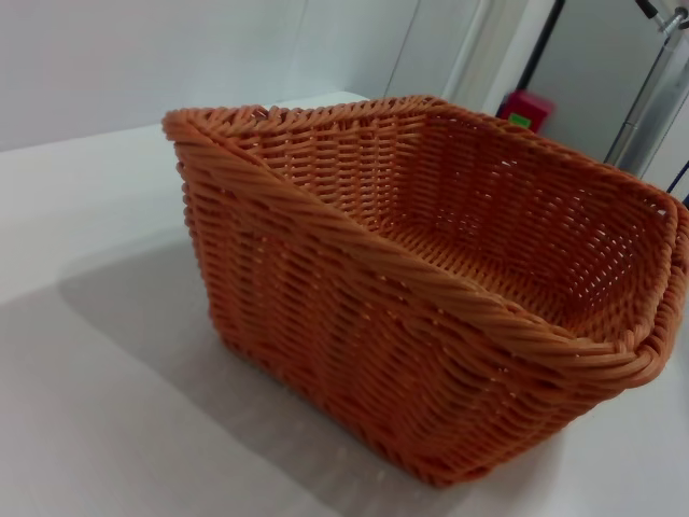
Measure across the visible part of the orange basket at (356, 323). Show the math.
True size ≈ 19.8 cm
Opposite edges: (182, 179), (650, 381)
Apparent size = √((650 - 182)² + (381 - 179)²) = 510 px
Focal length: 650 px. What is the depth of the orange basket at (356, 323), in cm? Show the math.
Distance from the camera = focal length · true size / apparent size = 650 · 19.8 / 510 = 25.2 cm
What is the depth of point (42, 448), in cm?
25.7
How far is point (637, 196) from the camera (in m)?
0.450
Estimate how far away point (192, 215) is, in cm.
29.8
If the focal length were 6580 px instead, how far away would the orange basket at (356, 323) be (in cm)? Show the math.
Distance from the camera = focal length · true size / apparent size = 6580 · 19.8 / 510 = 255.5 cm
